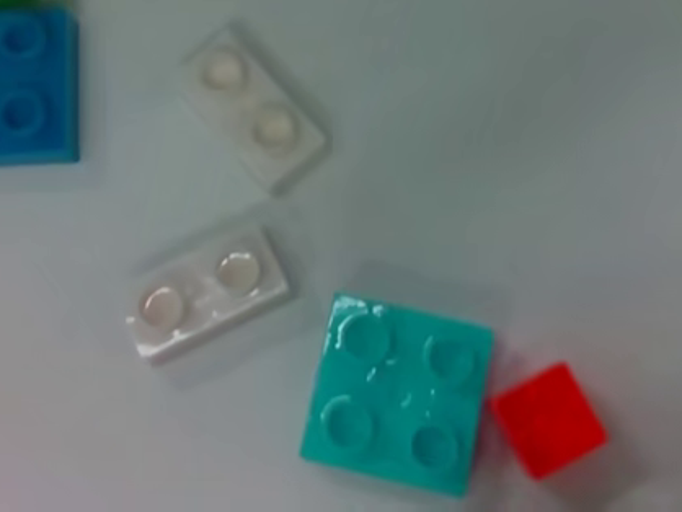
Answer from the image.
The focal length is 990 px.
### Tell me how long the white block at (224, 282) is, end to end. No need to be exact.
It comes to about 3 centimetres.

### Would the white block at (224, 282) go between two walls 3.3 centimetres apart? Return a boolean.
true

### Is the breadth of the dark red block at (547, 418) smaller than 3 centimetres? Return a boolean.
true

